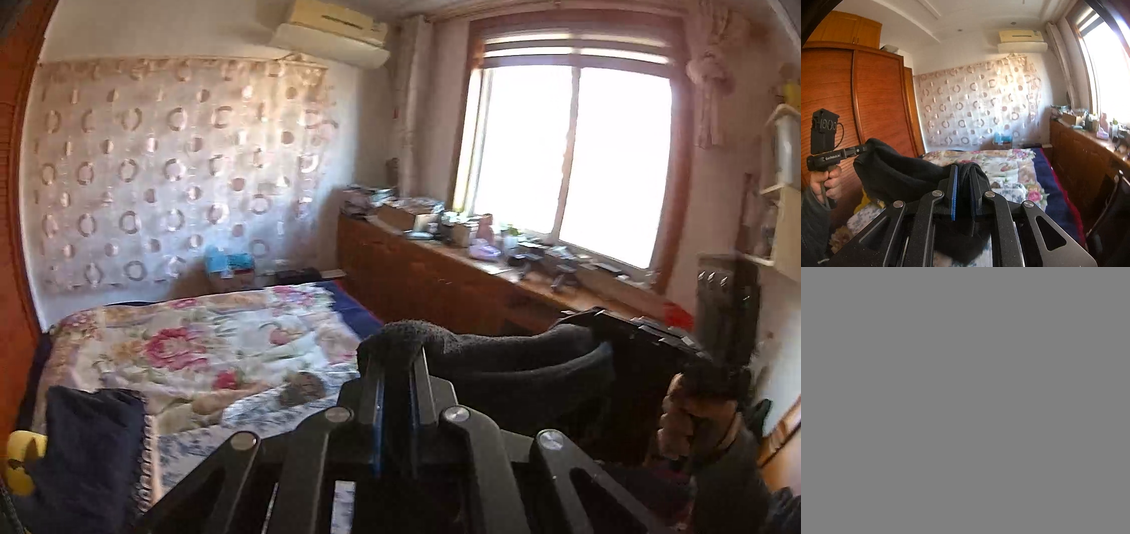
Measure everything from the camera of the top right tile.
Check whether the distance from the camera to the bed at (x=1006, y=164) is below 0.8 m.
Nope.
Give me the direct distance from the spot at pixel (x=1015, y=104) to the bed at (x=1006, y=164). I need it in metres. Digits only.
1.15
If I'm looking through this camera, how far away is the spot at pixel (x=1015, y=104) in metres? Digits only.
1.89
Can you tell if the spot at pixel (x=988, y=80) is closer to the camera than the spot at pixel (x=866, y=129)?
Nope.
Let me know whether the spot at pixel (x=877, y=120) is farther from the camera than 0.6 m.
Yep.
Please tell me the depth of the spot at pixel (x=969, y=230) as seen from the camera. I need it in metres. Digits only.
0.09
